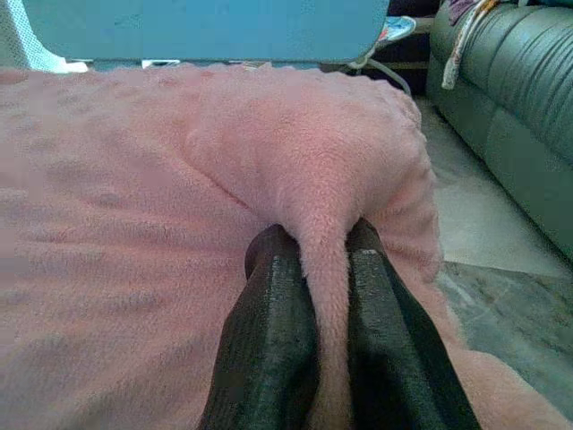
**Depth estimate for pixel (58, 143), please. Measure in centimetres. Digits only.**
14.5

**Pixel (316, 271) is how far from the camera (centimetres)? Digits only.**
6.6

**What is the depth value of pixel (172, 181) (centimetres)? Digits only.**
11.9

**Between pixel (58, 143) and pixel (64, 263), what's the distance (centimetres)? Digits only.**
6.5

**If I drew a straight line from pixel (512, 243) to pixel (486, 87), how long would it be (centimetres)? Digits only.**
39.7

